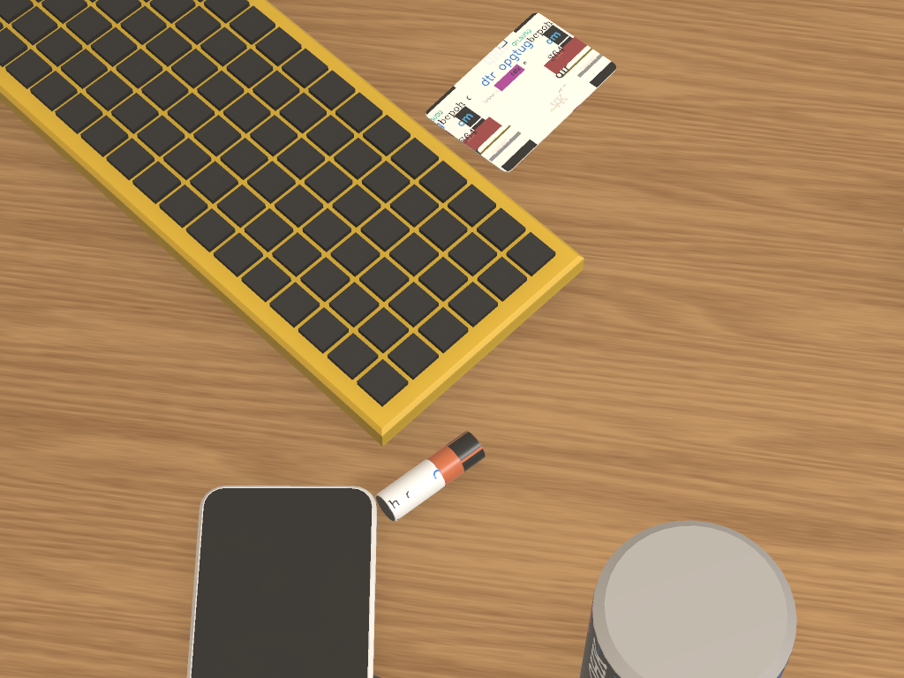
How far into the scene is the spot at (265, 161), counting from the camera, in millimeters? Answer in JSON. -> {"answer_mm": 910}
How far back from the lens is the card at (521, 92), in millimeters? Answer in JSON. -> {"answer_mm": 948}
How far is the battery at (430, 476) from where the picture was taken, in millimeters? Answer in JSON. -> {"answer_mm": 828}
